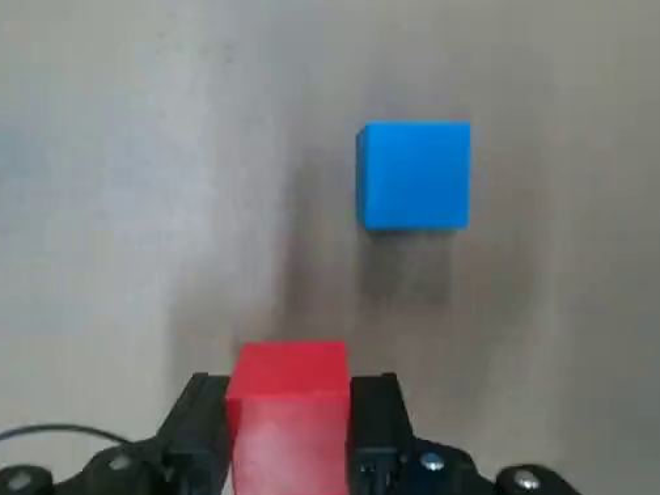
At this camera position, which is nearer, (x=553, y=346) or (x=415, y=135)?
(x=415, y=135)

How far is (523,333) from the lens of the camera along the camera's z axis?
209 mm

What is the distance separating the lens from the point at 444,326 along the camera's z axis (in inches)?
8.15

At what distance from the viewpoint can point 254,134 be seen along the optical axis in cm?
19.4

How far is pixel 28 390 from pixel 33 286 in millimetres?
43

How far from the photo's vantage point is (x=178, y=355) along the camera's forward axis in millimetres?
203

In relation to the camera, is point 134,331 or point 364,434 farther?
point 134,331

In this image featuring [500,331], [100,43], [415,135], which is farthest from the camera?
[500,331]

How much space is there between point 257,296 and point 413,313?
6.3 centimetres

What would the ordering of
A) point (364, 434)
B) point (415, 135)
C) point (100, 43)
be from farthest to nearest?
point (100, 43) → point (415, 135) → point (364, 434)

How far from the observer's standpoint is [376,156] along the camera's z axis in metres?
0.166

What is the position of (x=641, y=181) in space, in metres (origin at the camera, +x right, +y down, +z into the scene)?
(0.126, -0.027, 0.203)

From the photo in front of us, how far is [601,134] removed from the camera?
7.89 inches

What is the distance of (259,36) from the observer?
0.190 meters

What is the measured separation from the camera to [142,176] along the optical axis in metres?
0.194

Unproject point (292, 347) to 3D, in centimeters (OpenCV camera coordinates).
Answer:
(-1.1, 3.0, 15.5)

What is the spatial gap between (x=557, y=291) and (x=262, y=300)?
12.0 centimetres

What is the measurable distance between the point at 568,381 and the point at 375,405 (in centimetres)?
12.5

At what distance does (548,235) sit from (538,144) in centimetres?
3.6

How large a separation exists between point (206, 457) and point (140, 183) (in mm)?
122

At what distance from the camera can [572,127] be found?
7.85 inches

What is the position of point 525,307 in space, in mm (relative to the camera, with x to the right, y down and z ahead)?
(80, 24, 208)

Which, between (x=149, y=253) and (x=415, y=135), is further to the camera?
(x=149, y=253)
